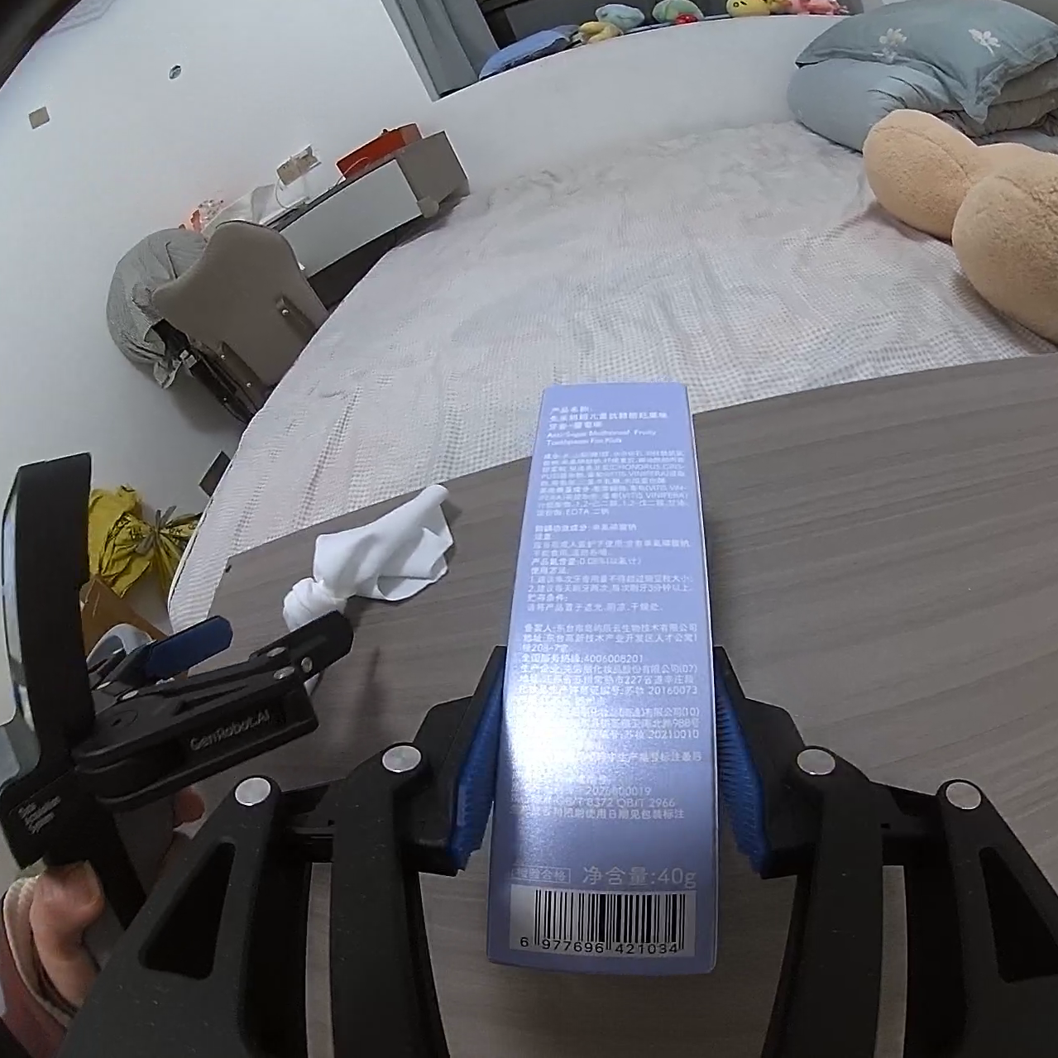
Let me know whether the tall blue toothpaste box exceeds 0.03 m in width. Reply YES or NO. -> YES
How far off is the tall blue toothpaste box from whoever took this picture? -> 0.105 m
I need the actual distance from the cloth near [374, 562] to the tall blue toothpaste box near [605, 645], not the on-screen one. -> 0.149 m
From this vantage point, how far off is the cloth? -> 0.211 m
